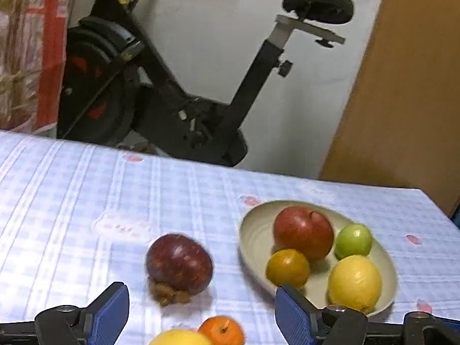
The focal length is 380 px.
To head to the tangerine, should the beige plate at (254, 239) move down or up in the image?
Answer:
down
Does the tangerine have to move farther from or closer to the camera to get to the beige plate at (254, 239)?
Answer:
farther
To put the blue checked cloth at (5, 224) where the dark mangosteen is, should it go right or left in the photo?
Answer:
right
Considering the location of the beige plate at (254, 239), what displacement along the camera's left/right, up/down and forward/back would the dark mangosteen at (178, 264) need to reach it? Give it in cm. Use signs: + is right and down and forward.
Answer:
[+7.9, -0.9, +11.4]
